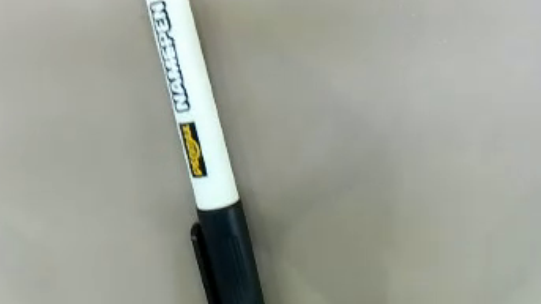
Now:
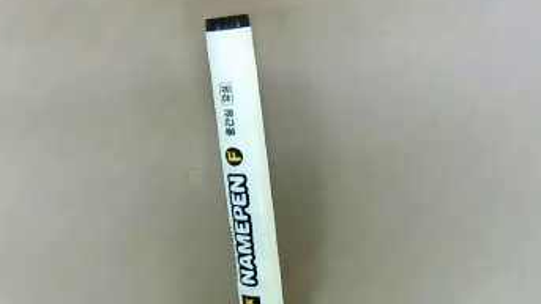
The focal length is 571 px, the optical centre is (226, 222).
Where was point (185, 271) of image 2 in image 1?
[142, 127]
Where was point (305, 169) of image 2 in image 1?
[250, 15]
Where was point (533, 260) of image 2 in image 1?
[495, 107]
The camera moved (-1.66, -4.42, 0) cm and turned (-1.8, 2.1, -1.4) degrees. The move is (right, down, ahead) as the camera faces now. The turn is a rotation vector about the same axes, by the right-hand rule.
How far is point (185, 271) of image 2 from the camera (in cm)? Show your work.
Match in image 1: (142, 127)
Lens distortion: small
Without the rotation = (142, 127) rotated by (1.8, -2.1, 1.4) degrees = (123, 106)
Parallax in y = 106 - 271 = -165 px
Pixels from centre = 106 - 222 = -116 px
Depth = (focal length × move down - pixels from centre × move ahead) / parallax = (571 × (-4.42) - (-116) × 0) / (-165) = (-2523.82 - 0) / (-165) = -2523.82 / (-165) = 15.3 cm
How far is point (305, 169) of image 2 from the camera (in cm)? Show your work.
Match in image 1: (250, 15)
Lens distortion: too large to triangulate
Depth by eye ≈ 13.7 cm
